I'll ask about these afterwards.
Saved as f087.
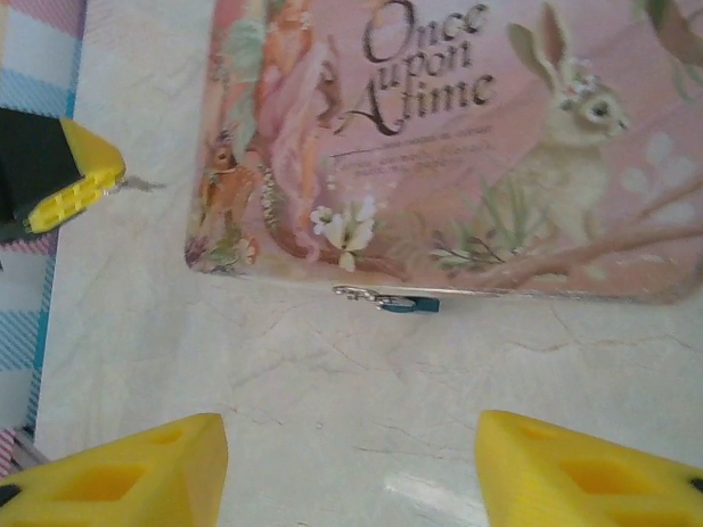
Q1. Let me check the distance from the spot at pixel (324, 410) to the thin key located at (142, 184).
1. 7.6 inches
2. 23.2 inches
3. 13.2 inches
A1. 3

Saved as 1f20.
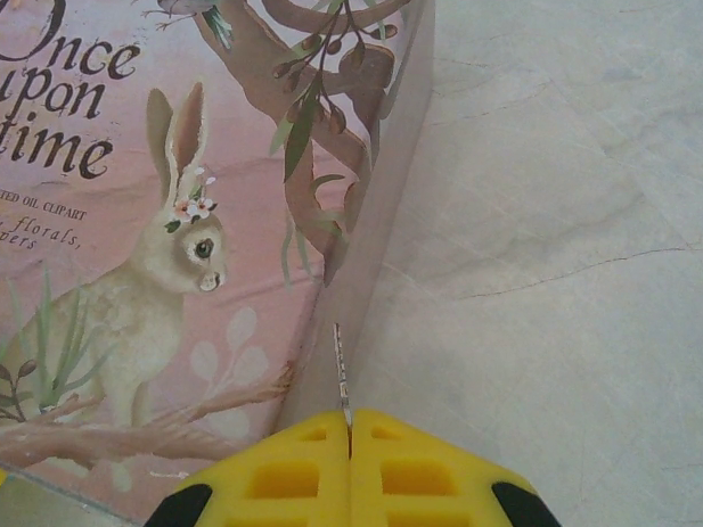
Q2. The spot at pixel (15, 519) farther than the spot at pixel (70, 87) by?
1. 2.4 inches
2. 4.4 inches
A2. 1

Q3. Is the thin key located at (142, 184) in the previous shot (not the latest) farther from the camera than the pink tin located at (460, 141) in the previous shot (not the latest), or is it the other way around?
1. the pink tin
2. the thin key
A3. 2

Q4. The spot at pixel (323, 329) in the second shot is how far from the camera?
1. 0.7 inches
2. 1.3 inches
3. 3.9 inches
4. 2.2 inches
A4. 3

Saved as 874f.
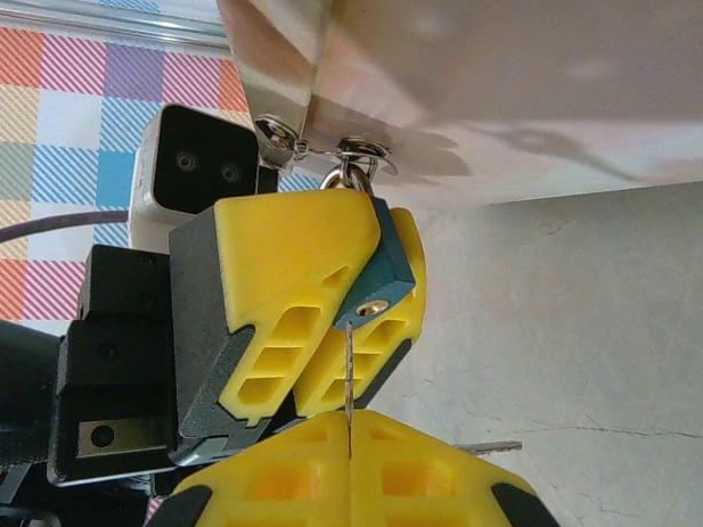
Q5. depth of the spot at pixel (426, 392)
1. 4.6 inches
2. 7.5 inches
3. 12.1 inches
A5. 3

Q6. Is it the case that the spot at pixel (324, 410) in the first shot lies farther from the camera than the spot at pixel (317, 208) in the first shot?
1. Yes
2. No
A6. 1

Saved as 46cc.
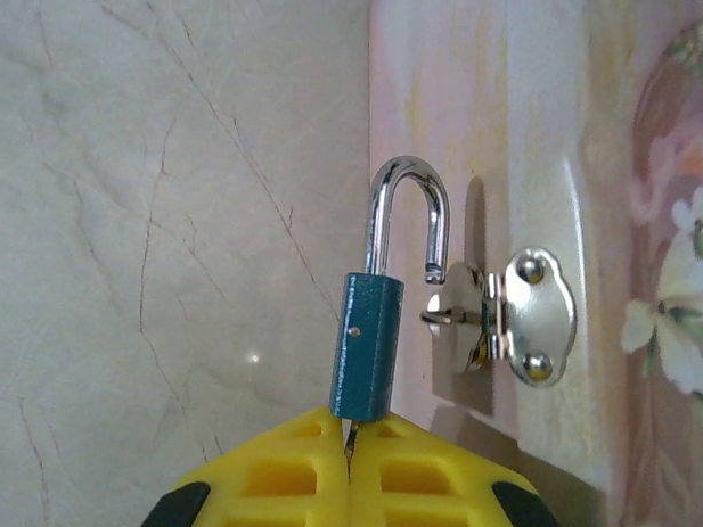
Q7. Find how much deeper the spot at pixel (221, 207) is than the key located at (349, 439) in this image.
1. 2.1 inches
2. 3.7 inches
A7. 1

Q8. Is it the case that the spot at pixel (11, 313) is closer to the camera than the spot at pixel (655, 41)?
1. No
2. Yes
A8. 1

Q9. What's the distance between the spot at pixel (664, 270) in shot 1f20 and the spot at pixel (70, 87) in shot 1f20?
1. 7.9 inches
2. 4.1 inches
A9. 1

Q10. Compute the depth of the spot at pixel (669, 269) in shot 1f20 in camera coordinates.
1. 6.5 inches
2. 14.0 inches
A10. 1

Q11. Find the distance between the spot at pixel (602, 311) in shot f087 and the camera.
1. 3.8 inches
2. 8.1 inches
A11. 2

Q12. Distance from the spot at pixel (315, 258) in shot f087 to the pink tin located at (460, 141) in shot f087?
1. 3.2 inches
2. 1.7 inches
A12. 1

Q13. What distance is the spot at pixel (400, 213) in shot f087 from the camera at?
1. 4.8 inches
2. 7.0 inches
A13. 2

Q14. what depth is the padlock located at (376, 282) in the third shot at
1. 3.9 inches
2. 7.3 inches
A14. 1

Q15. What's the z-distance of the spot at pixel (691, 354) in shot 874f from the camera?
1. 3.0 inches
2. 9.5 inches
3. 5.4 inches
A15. 3

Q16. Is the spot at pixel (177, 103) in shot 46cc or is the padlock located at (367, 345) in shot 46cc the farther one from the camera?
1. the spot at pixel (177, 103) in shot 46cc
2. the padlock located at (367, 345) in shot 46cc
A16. 1

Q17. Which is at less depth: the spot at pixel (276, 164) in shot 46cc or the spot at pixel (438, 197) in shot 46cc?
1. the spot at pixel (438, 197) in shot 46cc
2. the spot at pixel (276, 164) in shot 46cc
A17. 1

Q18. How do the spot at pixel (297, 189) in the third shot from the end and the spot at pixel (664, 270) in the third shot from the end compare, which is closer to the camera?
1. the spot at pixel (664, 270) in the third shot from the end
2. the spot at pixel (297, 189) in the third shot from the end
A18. 2

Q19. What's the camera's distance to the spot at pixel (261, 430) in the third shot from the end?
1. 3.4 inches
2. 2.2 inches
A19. 1

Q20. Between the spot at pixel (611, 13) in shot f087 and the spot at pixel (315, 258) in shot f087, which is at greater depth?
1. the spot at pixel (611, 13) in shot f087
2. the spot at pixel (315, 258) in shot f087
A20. 2

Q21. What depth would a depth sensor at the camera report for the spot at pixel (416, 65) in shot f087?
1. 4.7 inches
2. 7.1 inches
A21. 2

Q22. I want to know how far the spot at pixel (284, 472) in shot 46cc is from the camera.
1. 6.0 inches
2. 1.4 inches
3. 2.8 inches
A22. 3

